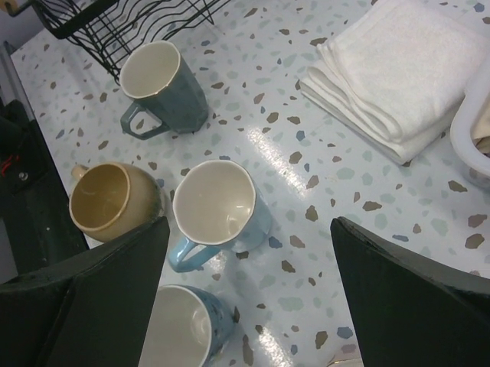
With only rightward moves allowed in the camera's view, which of the tan mug @ (115,198) or the light blue cup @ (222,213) should be moved to close the gap between them? -> The tan mug
If a tool sweeps the light blue cup rightward in the camera image, does the light blue cup get closer to the tan mug @ (115,198)? -> No
If the photo is cropped starting at the lower edge, would the grey-teal mug @ (157,78) be removed before the light blue cup? -> No
